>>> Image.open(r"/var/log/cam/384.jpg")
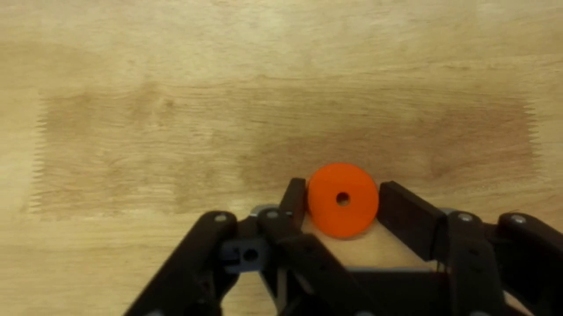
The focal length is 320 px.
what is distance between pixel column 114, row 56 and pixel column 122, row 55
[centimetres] About 0.5 cm
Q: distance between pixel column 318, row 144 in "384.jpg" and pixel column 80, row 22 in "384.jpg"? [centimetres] About 16.1 cm
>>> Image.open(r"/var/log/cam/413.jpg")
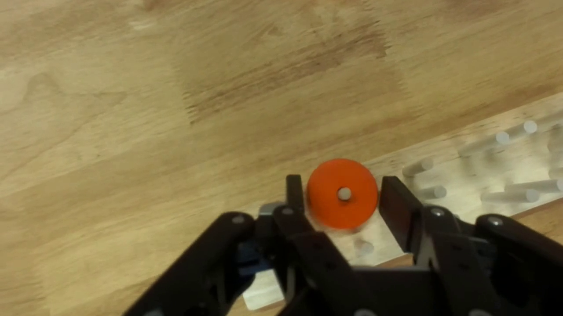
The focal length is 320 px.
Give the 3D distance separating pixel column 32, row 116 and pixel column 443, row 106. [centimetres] About 25.6 cm
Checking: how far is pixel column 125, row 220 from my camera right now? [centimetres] About 19.0 cm
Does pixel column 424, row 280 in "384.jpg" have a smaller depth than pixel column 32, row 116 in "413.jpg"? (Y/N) Y
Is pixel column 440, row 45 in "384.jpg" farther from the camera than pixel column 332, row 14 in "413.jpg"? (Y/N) N
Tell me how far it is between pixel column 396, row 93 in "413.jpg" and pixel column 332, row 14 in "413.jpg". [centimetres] About 6.7 cm
